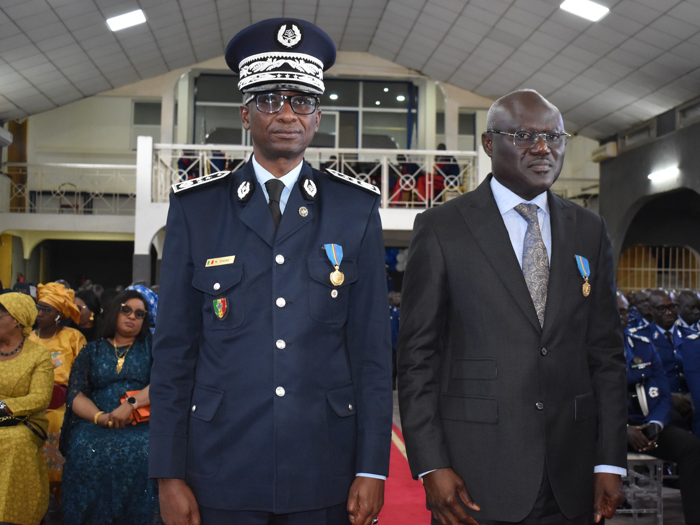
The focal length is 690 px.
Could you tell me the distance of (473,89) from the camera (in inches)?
551

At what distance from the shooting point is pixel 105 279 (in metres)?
17.5

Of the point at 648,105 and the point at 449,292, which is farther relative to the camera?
the point at 648,105

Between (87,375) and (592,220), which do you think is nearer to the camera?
(592,220)

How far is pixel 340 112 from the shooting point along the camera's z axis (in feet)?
51.4

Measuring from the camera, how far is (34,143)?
630 inches

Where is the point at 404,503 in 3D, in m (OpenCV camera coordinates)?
(0.36, 1.56, 4.46)

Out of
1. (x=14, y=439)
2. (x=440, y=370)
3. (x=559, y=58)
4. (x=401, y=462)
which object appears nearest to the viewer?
(x=440, y=370)

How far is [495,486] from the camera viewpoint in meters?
1.78

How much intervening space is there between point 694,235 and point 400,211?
622cm

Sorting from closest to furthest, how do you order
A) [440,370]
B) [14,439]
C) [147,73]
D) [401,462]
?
[440,370] < [14,439] < [401,462] < [147,73]

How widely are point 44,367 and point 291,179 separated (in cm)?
259

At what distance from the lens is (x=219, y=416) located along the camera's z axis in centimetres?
164

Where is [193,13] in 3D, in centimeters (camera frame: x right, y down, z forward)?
(-260, -413, 1151)

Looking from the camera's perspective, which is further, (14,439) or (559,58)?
(559,58)

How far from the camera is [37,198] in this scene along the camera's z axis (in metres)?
15.4

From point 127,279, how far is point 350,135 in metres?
6.90

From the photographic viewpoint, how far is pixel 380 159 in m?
13.5

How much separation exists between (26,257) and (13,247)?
40cm

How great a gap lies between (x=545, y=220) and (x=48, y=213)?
14.2m

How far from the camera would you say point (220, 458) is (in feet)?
5.33

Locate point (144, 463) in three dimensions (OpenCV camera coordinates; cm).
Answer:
(-106, 104, 361)

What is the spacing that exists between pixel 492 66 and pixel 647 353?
909cm
